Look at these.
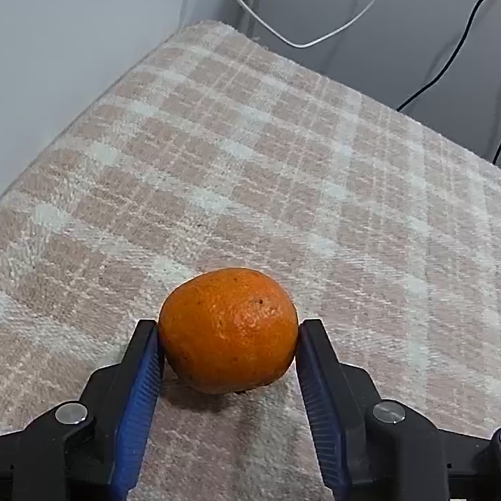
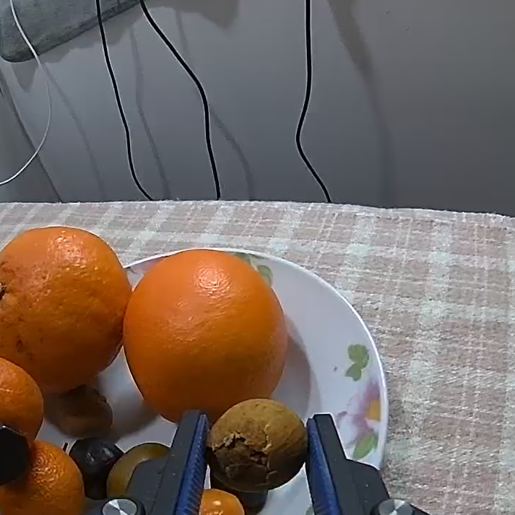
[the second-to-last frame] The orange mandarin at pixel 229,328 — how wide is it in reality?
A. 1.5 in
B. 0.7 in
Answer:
A
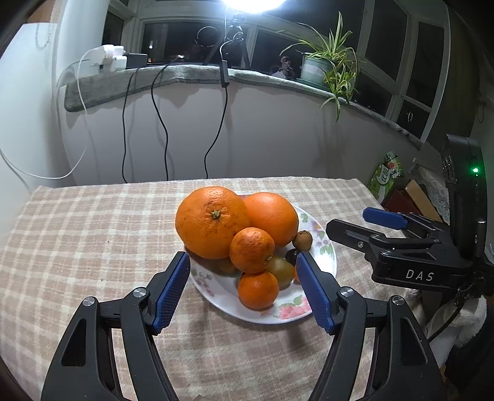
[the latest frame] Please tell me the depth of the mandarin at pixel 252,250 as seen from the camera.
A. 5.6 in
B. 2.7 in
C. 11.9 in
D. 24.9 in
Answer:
A
